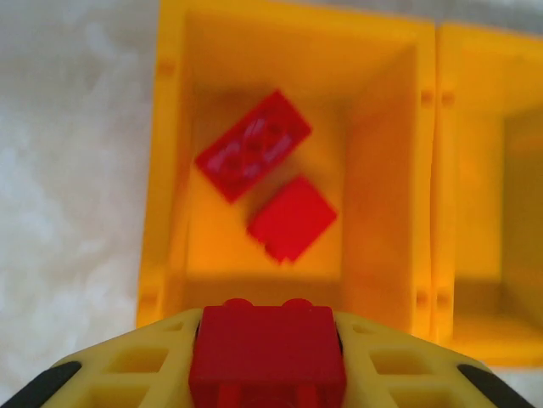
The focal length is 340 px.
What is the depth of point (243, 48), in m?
0.158
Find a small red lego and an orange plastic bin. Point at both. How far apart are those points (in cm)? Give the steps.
Small red lego: at (259, 142), depth ≈ 18.6 cm
Orange plastic bin: at (357, 71), depth ≈ 17.5 cm
Difference across the image ≈ 6.3 cm
Depth difference = 18.6 - 17.5 = 1.1 cm
Straight-line distance = √(difference across the image² + depth difference²) = √(6.3² + 1.1²) = 6.4 cm
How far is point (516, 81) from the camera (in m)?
0.181
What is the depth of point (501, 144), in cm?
23.8
